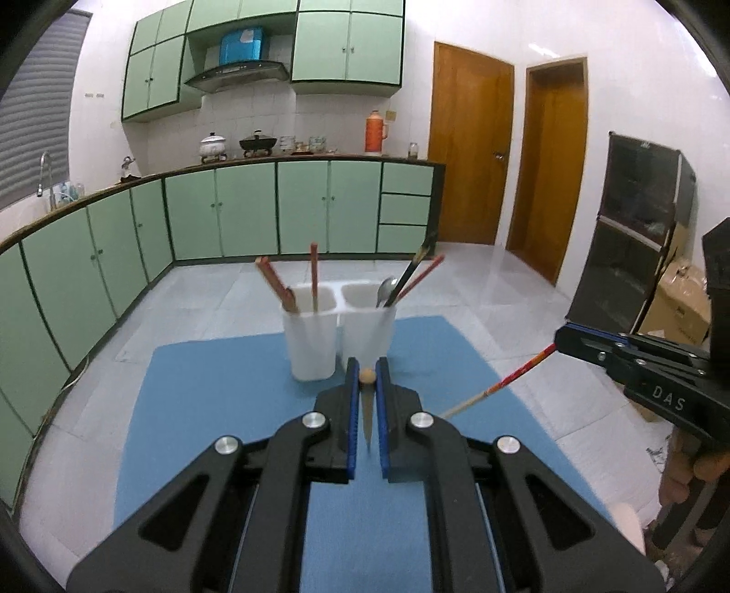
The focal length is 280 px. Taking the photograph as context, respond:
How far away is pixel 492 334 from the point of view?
1376 millimetres

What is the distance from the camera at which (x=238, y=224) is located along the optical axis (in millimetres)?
1867

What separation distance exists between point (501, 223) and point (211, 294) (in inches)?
109.83

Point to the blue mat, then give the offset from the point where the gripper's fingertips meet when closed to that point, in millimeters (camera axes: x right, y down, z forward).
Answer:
(219, 410), offset (-200, 117, 193)

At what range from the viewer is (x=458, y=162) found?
2342mm

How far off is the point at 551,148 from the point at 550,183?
1.119 feet

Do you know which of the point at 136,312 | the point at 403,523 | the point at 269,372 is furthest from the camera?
the point at 136,312

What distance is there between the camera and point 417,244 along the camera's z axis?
2121mm

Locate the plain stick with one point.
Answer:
(367,410)

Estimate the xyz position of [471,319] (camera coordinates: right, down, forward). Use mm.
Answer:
(587, 111, 1494)

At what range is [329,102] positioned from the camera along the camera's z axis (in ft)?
6.359

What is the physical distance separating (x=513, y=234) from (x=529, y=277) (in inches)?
28.01

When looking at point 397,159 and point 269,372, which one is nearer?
point 269,372

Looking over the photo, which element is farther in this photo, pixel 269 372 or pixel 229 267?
pixel 229 267

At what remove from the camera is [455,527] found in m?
0.041

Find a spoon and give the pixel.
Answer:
[386,287]

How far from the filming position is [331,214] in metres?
1.927

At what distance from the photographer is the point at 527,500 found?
4.5 centimetres

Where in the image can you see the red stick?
(501,385)

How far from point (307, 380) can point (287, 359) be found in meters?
0.058

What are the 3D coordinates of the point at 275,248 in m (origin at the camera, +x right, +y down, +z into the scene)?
(-0.684, -0.384, 2.008)
